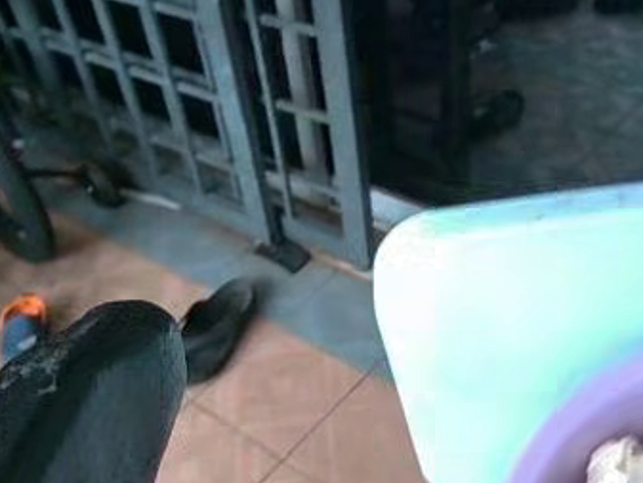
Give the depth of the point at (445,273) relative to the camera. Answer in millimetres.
Roughly 362 mm.
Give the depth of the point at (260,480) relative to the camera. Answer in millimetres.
Roughly 993 mm.
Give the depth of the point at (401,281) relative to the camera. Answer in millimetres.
Roughly 365 mm.
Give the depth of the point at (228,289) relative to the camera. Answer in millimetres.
Roughly 1226 mm.
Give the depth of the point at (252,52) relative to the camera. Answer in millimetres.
Roughly 1154 mm.
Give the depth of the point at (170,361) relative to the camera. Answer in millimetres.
Roughly 99 mm.
